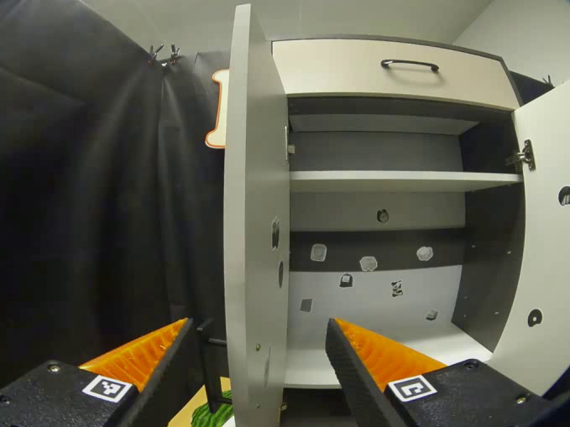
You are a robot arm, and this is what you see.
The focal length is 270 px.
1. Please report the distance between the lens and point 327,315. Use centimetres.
68.0
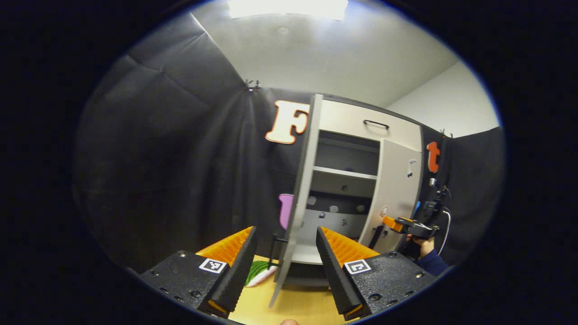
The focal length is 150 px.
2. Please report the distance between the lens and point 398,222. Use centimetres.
36.7
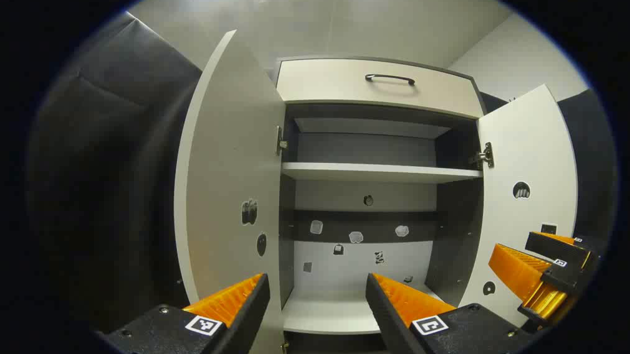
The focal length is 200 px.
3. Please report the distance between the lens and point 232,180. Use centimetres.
21.5
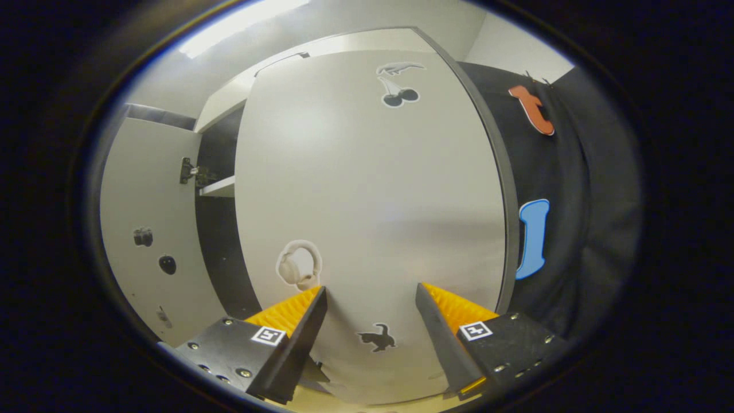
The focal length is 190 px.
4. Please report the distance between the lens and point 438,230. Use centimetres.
13.8
